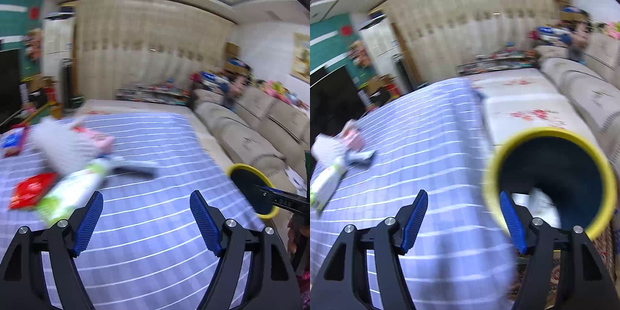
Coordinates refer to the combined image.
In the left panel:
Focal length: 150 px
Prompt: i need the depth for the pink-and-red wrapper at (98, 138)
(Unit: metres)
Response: Maybe 0.302 m.

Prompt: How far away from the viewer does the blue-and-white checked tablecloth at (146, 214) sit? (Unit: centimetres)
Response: Roughly 21.8 cm from the viewpoint.

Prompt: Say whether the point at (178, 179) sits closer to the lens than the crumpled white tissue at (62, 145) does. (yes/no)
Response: No

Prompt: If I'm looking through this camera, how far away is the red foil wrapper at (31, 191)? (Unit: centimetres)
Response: About 18.4 cm.

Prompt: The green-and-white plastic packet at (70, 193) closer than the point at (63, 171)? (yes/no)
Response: Yes

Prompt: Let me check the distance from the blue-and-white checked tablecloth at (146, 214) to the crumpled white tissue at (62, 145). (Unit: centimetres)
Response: They're about 18.8 cm apart.

